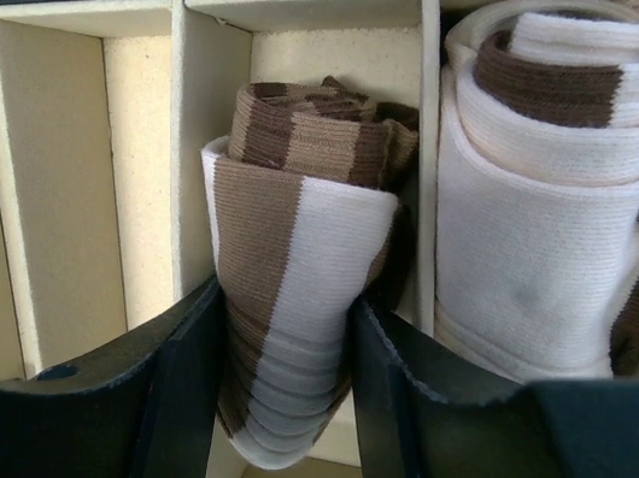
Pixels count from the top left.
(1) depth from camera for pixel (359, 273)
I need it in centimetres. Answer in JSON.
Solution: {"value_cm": 11.0}
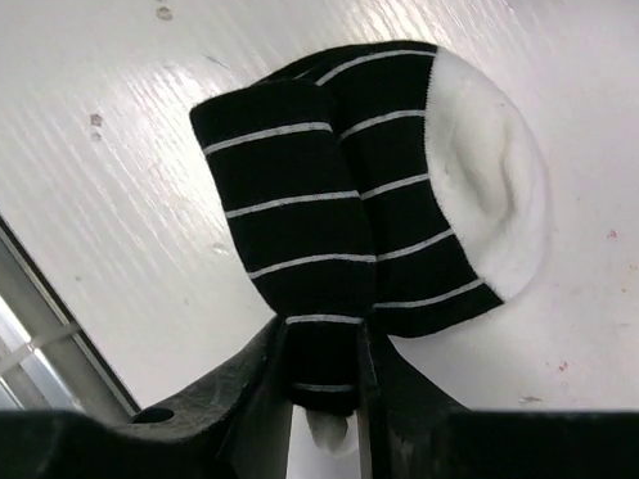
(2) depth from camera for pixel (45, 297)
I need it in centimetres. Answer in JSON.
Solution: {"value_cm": 17.1}
